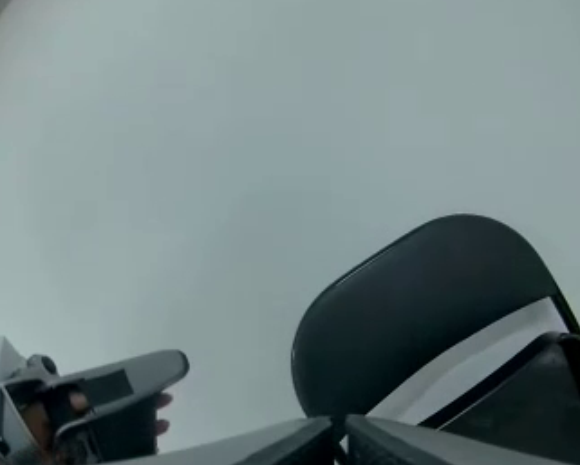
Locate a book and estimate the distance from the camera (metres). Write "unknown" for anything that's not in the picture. unknown
Can you estimate how far the spot at pixel x=385, y=388 is from the spot at pixel x=495, y=268 in metres? 0.256m.
Who's farther from the camera here, the spot at pixel x=304, y=82 or the spot at pixel x=486, y=246? The spot at pixel x=304, y=82.
Check whether the camera can see a chair. (Y/N) Y.
